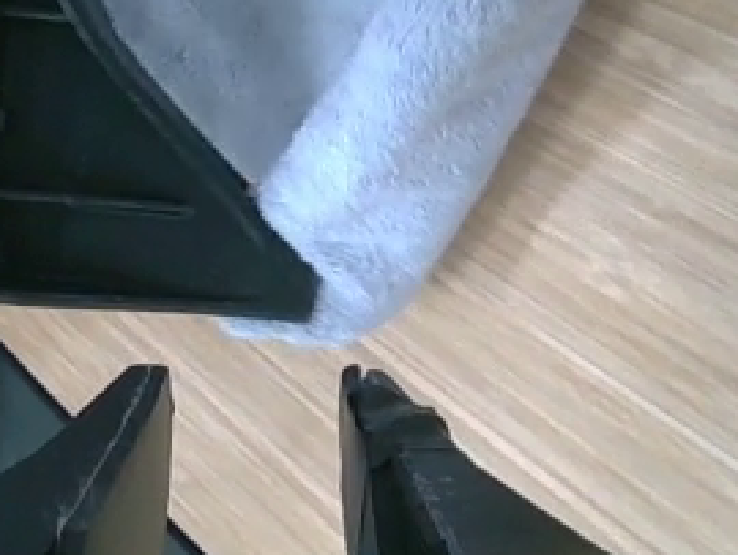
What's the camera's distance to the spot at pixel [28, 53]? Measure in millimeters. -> 226 mm.
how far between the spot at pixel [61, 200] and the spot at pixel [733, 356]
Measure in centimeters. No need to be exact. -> 15 cm.
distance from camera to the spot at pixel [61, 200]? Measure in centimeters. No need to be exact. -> 23 cm.
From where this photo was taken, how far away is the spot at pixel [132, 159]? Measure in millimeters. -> 235 mm.
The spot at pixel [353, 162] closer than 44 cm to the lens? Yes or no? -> Yes.
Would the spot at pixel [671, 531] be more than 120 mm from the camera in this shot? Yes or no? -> Yes.
